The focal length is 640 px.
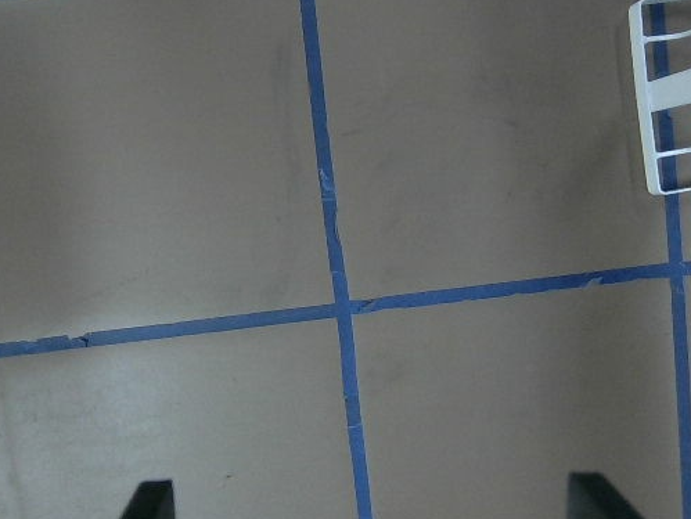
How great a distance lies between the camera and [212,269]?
1.446 feet

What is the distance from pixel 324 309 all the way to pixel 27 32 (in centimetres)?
27.1

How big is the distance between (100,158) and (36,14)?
10.2cm

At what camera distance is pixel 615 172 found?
0.455 meters

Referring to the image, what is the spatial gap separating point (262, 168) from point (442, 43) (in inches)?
5.82

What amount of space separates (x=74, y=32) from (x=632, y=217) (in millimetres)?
401

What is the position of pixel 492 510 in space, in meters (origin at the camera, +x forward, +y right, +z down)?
(0.472, 0.106, 0.182)

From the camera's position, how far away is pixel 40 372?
439 millimetres

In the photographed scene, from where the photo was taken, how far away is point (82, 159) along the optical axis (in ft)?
1.402

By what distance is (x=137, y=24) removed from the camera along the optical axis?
422 millimetres

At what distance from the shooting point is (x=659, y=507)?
1.579 feet

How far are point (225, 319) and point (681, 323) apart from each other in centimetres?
32.4

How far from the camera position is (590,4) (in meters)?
0.443

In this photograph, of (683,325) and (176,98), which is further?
(683,325)

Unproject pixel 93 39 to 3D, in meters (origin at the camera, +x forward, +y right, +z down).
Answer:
(0.420, -0.167, -0.146)

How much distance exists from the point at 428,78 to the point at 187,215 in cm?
18.8

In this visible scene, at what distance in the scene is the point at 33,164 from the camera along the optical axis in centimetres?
42.5

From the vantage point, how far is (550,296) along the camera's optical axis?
18.11 inches

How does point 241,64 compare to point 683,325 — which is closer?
point 241,64

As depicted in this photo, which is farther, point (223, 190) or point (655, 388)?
point (655, 388)

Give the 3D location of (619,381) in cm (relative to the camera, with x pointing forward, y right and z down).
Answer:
(47.0, 19.6, 8.7)
